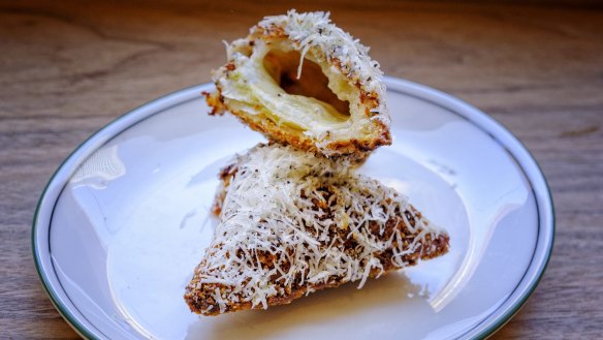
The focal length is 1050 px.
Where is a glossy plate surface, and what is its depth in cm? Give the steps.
Pixel: (168, 226)
Endpoints: (32, 235), (552, 222)
Apparent size = √((552 − 32)² + (235 − 222)²) = 520 px
True size ≈ 18.5 cm
Distance from the camera = focal length × true size / apparent size = 1050 × 18.5 / 520 = 37.4 cm
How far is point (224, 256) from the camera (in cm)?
34.3
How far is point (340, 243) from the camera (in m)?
0.356
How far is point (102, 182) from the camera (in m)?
0.390
